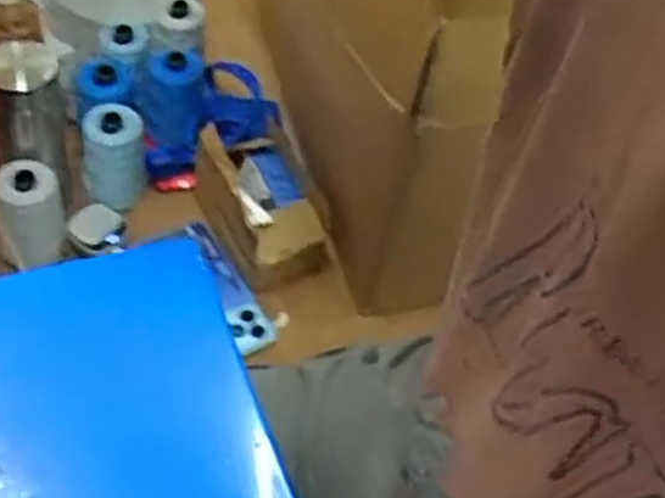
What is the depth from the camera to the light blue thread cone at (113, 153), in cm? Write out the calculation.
Edges: (117, 103), (120, 215)
Physical size parallel to the image plane ≈ 12.0 cm
Size in the image = √((120 − 117)² + (215 − 103)²) = 112 px
Focal length ≈ 960 px
Distance = focal length × physical size ÷ size in the image = 960 × 12.0 ÷ 112 = 102.9 cm
